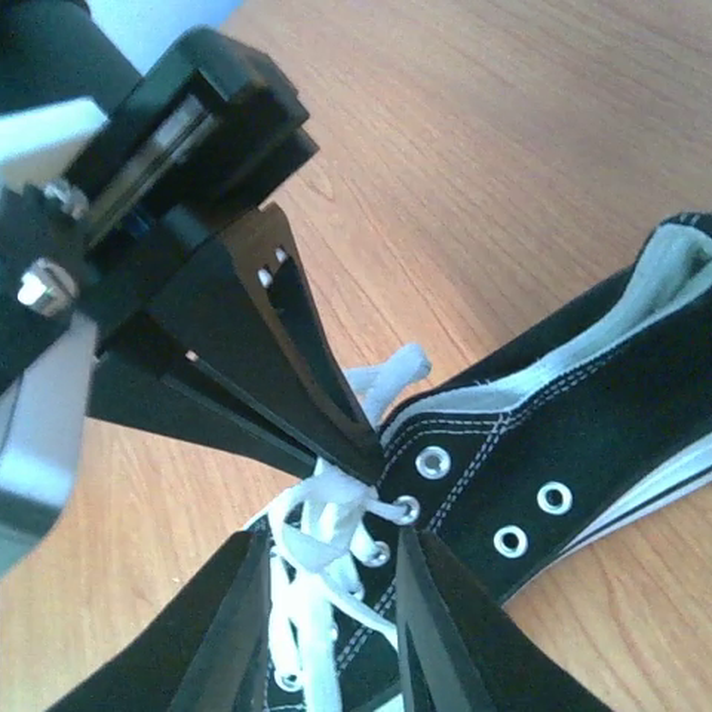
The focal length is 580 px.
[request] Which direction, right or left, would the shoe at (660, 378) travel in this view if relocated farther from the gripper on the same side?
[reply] right
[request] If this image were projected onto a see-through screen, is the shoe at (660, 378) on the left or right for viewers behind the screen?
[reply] left
